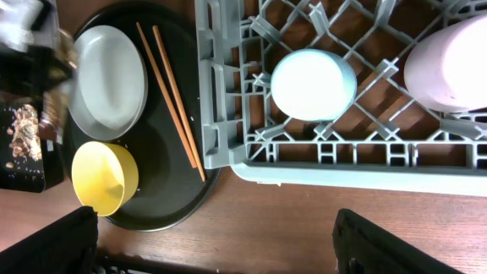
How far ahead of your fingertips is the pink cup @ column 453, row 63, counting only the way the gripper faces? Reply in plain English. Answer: The remaining forward travel before the fingers are even with the pink cup @ column 453, row 63 is 10.8 centimetres.
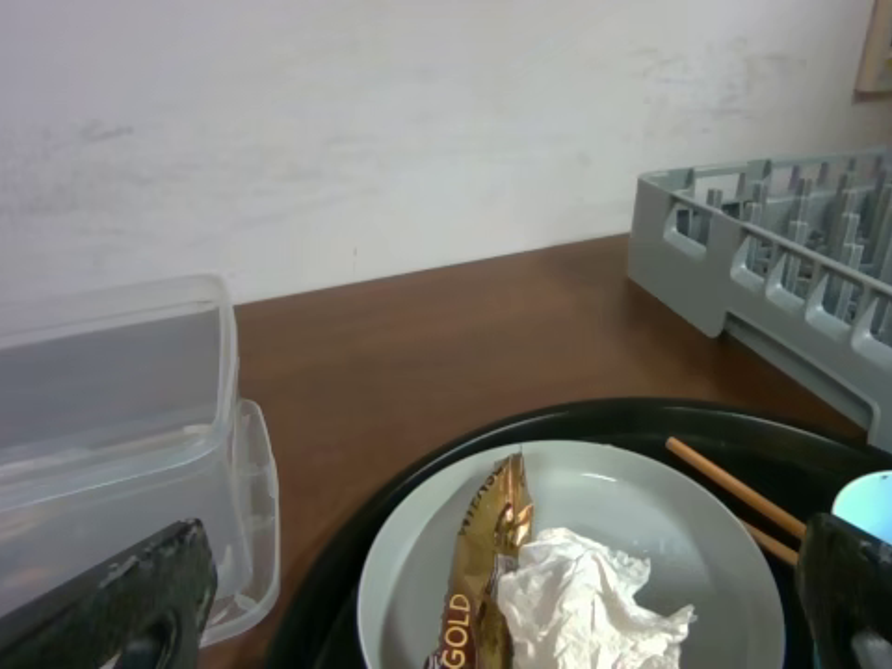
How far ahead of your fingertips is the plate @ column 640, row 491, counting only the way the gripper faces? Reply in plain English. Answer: The remaining forward travel before the fingers are even with the plate @ column 640, row 491 is 19.2 centimetres.
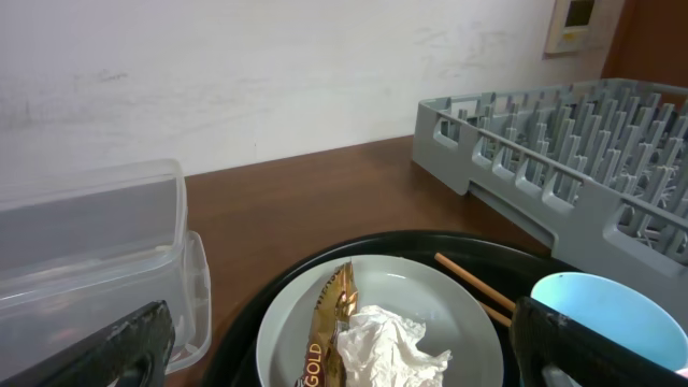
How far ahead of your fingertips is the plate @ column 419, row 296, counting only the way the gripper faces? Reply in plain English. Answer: The remaining forward travel before the fingers are even with the plate @ column 419, row 296 is 18.2 centimetres.
